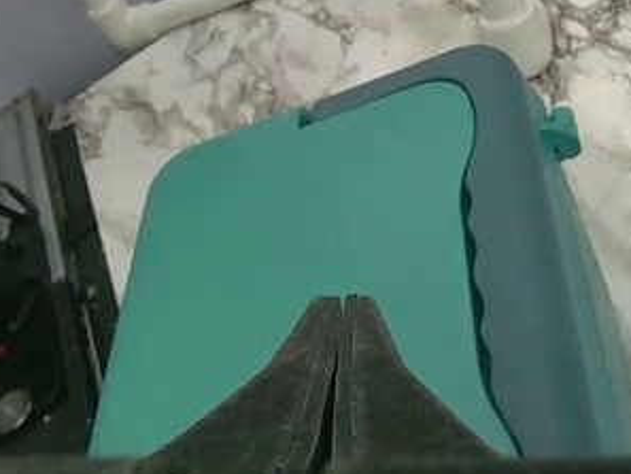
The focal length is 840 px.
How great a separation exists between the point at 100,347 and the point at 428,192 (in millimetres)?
341

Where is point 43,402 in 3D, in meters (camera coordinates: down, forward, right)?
(0.099, 0.515, -0.162)

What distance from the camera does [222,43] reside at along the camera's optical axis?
0.691 m

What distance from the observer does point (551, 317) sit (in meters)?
0.208

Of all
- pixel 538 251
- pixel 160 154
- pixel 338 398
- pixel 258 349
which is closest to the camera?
pixel 338 398

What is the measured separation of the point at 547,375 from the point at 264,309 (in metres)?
0.093

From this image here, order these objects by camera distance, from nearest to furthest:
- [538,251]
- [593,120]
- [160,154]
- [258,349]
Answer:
1. [538,251]
2. [258,349]
3. [593,120]
4. [160,154]

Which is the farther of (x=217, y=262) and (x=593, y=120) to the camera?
(x=593, y=120)

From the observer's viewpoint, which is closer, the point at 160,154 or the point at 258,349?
the point at 258,349

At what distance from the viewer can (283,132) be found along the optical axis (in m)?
0.308

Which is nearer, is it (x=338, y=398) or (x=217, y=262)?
(x=338, y=398)

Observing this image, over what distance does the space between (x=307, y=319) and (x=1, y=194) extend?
0.614 meters

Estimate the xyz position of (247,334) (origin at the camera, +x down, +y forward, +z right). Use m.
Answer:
(0.029, 0.255, -0.020)

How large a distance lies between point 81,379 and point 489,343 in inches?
14.28

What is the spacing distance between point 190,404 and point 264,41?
0.462 metres

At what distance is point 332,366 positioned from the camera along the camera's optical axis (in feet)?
0.351

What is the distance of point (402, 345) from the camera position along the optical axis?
225 mm

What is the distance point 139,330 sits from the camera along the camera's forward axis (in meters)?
0.280

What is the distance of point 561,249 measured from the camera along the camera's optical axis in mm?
220

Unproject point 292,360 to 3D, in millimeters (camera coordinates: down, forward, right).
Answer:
(16, 110, -3)

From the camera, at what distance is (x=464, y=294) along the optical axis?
225 mm

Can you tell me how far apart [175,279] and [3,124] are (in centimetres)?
55.6

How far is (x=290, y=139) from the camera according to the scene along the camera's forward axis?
1.000 feet
